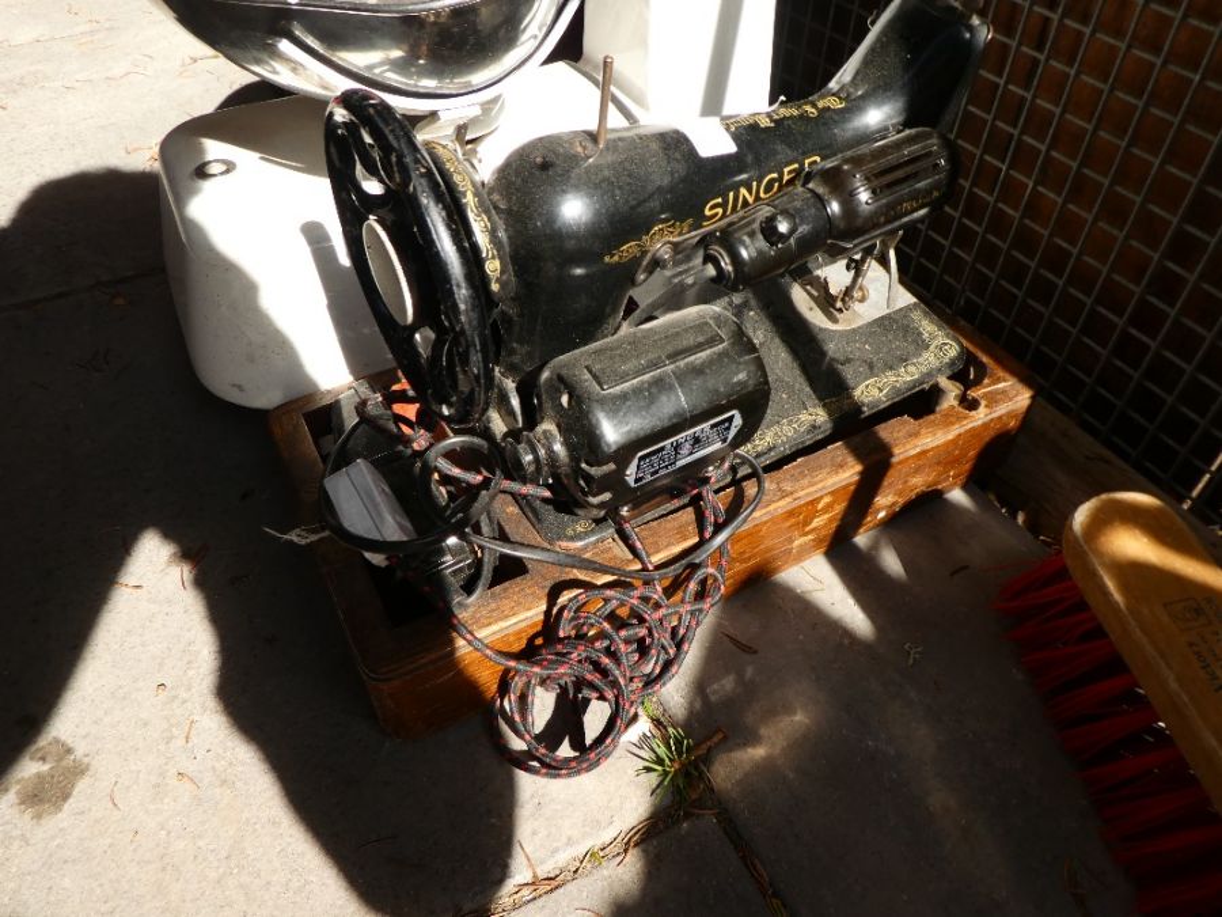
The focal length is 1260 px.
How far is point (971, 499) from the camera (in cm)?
69.7
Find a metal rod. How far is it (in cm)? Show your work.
Position in the image: (604, 102)
Opposite edges: (599, 151), (608, 55)
Apparent span = sqrt((608 - 599)^2 + (151 - 55)^2) = 96 px
Physical span: about 3.9 cm
Distance from the camera = focal length * physical span / apparent span = 1260 * 3.9 / 96 = 51.2 cm
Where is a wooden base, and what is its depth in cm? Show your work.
Position in the image: (759, 550)
Opposite edges: (346, 626), (1014, 431)
Apparent span = sqrt((1014 - 346)^2 + (626 - 431)^2) = 696 px
Physical span: about 33.4 cm
Distance from the camera = focal length * physical span / apparent span = 1260 * 33.4 / 696 = 60.5 cm
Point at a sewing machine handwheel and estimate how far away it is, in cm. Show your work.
Position in the image: (409, 256)
Opposite edges: (349, 90), (471, 424)
Apparent span = sqrt((471 - 349)^2 + (424 - 90)^2) = 356 px
Physical span: about 14.1 cm
Distance from the camera = focal length * physical span / apparent span = 1260 * 14.1 / 356 = 49.9 cm
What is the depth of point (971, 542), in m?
0.68
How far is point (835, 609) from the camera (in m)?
0.64
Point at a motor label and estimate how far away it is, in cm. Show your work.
Position in the image: (683, 448)
Opposite edges: (627, 477), (742, 419)
Apparent span = sqrt((742 - 627)^2 + (477 - 419)^2) = 129 px
Physical span: about 5.4 cm
Distance from the camera = focal length * physical span / apparent span = 1260 * 5.4 / 129 = 52.7 cm
